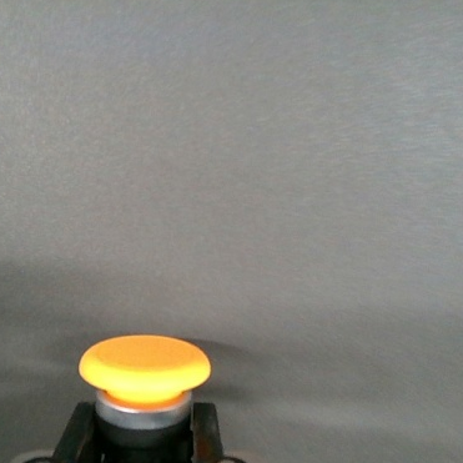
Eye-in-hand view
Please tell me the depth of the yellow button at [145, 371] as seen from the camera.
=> roughly 0.140 metres
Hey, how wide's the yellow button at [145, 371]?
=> roughly 0.039 metres
